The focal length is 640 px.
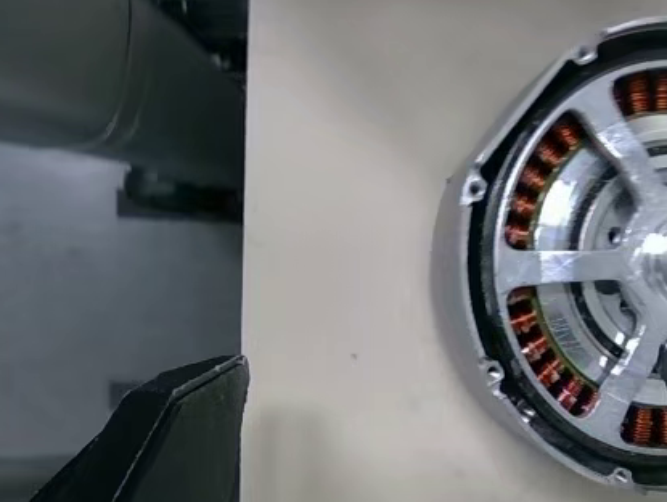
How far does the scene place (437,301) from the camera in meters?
0.149

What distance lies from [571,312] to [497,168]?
0.124ft

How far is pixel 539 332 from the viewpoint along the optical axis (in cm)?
14.3

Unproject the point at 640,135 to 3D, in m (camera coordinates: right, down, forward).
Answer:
(0.069, -0.026, 0.138)

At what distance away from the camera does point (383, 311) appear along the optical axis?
0.494 feet

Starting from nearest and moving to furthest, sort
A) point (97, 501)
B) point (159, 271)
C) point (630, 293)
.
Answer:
point (97, 501) → point (630, 293) → point (159, 271)

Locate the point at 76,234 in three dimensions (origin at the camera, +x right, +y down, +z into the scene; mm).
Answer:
(-345, -21, 877)

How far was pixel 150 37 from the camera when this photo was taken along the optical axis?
0.347 m

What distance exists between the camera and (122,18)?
324mm

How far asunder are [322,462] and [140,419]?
0.082m

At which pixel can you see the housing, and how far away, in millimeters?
(519, 206), 144 millimeters

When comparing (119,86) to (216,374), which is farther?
(119,86)

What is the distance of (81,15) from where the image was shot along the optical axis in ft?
0.972

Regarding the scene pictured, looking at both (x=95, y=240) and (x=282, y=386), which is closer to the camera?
(x=282, y=386)

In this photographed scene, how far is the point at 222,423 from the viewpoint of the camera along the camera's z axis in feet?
0.299

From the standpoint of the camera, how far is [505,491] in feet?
0.482

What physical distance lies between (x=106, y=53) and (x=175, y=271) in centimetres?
57.4

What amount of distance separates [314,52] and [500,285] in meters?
0.070
